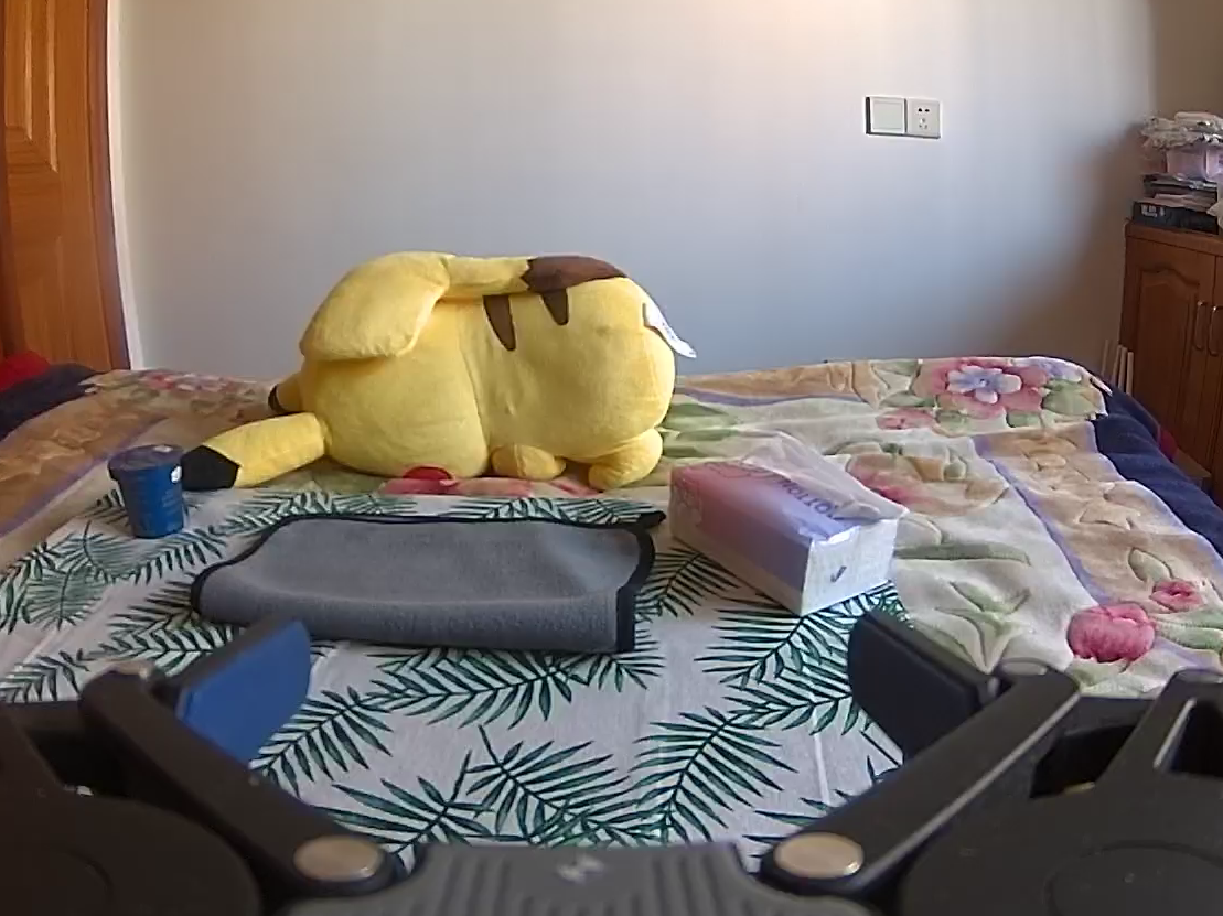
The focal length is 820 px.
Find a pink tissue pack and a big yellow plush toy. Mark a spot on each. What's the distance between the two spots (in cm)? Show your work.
Pink tissue pack: at (783, 524), depth: about 51.0 cm
Big yellow plush toy: at (485, 375), depth: about 79.2 cm
Offset across the image: about 25.0 cm
Depth offset = 79.2 - 51.0 = 28.2 cm
Total distance = sqrt(offset across the image^2 + depth offset^2) = sqrt(25.0^2 + 28.2^2) = 37.7 cm
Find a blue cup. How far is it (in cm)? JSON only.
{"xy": [146, 492], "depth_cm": 60.4}
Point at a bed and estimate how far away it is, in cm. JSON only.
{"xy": [1128, 545], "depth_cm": 59.6}
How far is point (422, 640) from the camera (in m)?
0.475
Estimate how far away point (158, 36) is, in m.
1.700
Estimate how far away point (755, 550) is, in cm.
53.3
